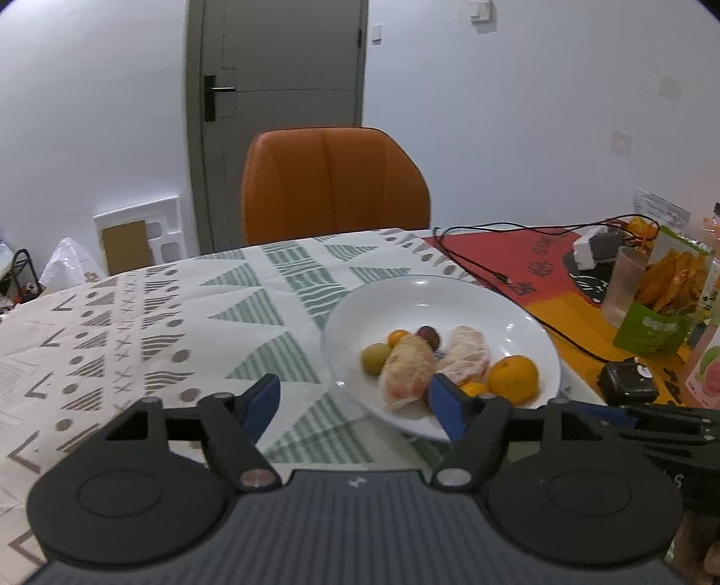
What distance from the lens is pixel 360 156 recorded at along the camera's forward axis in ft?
2.542

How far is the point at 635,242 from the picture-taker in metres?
0.425

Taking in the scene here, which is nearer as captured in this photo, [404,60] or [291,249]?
[291,249]

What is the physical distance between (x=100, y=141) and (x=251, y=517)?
1744 mm

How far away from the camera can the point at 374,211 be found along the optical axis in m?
0.827

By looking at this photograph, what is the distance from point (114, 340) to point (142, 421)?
0.922ft

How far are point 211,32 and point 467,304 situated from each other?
162.0cm

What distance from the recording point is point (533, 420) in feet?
0.271

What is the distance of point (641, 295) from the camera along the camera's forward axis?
291 millimetres

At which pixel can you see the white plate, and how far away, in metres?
(450,297), 0.344 metres

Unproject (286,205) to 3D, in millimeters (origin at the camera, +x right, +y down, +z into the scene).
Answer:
(-149, -204, 685)

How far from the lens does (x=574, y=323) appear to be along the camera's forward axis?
37.1 centimetres

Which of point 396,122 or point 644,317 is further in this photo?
point 396,122

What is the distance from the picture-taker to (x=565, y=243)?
61.9cm

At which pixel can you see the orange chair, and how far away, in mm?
(335, 185), 779 mm

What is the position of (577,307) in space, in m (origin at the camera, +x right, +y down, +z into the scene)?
(0.317, 0.010, 0.406)

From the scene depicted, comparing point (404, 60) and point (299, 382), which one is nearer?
point (299, 382)

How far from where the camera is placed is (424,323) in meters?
0.336

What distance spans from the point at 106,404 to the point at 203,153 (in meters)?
1.478
